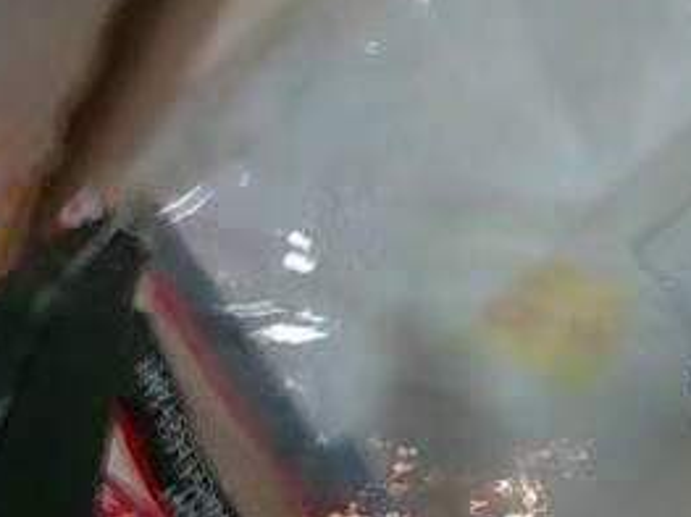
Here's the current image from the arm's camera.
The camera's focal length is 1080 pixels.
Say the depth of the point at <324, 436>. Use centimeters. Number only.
16.3
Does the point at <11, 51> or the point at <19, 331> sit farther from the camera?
point at <11, 51>
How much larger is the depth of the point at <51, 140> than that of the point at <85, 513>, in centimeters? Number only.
16.1
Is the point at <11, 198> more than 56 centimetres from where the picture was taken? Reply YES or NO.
NO
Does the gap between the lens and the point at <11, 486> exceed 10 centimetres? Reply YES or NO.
NO
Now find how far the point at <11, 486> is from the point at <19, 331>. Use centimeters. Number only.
1.2
